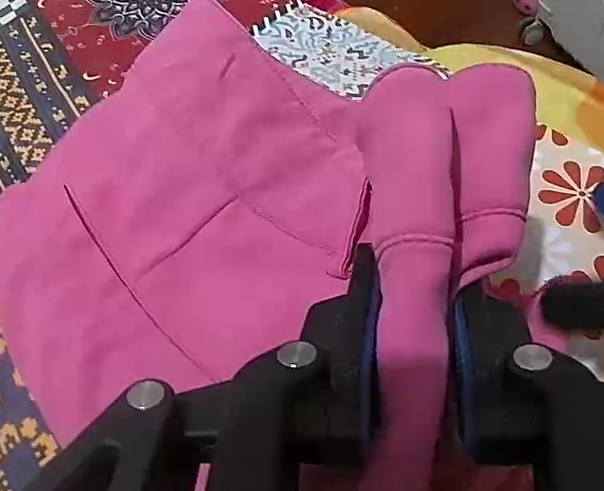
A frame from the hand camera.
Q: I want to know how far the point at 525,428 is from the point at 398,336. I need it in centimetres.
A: Roughly 3.1 centimetres in a straight line.
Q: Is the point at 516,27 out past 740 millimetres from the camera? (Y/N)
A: Y
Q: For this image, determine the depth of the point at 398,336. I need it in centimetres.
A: About 9.2 centimetres from the camera.
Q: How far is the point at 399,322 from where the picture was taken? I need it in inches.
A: Roughly 3.7 inches from the viewpoint.
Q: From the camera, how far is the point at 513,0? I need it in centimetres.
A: It's about 101.3 centimetres away.
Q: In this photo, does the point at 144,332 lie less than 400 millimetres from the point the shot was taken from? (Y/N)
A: Y
